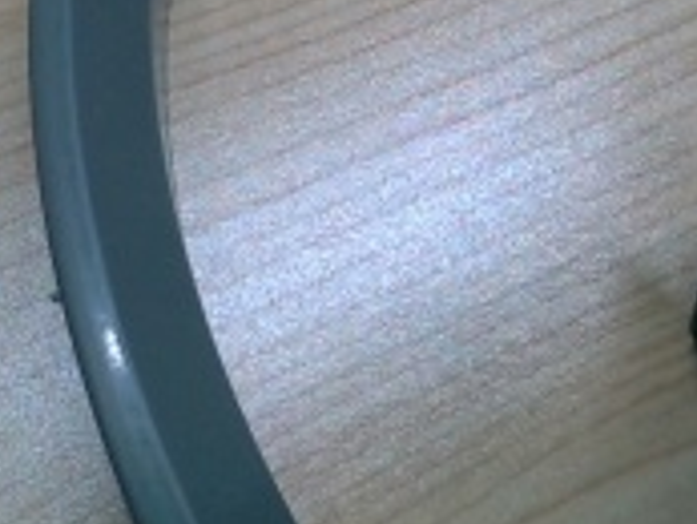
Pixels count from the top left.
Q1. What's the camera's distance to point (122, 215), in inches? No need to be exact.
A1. 3 inches

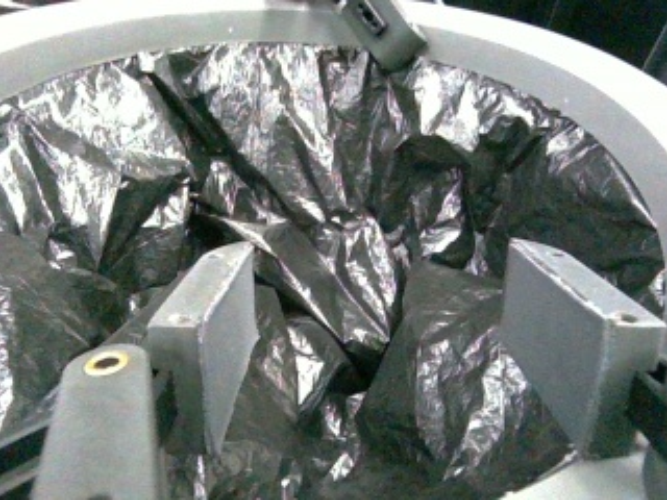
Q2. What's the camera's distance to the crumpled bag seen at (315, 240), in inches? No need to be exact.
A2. 10 inches

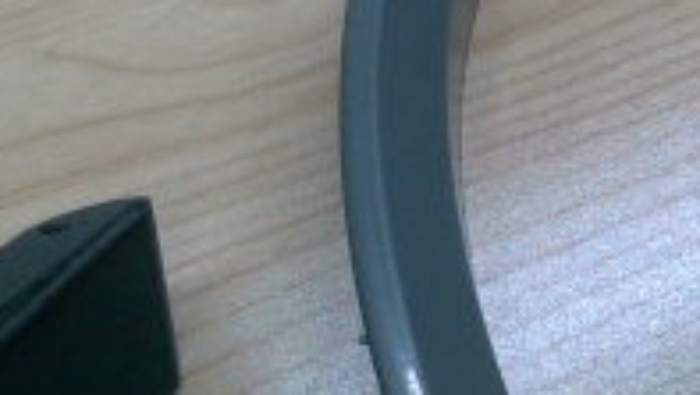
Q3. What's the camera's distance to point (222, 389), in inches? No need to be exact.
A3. 4 inches

